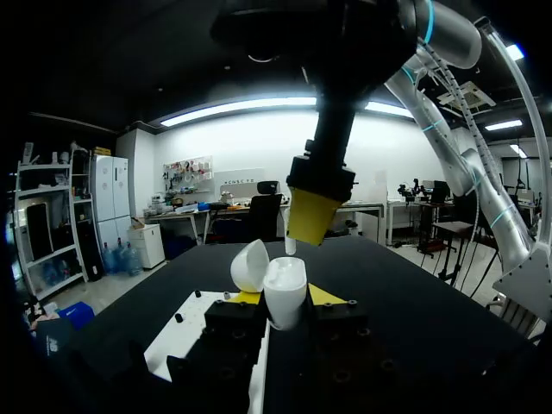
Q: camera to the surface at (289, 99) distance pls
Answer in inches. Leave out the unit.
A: 95.8
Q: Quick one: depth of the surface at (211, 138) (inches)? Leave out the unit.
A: 116.9
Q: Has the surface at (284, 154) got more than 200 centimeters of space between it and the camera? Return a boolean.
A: True
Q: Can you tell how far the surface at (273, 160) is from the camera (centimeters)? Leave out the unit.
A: 302.8
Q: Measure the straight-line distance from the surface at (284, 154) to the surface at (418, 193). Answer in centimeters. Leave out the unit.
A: 247.1
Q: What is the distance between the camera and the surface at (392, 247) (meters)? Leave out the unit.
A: 2.665
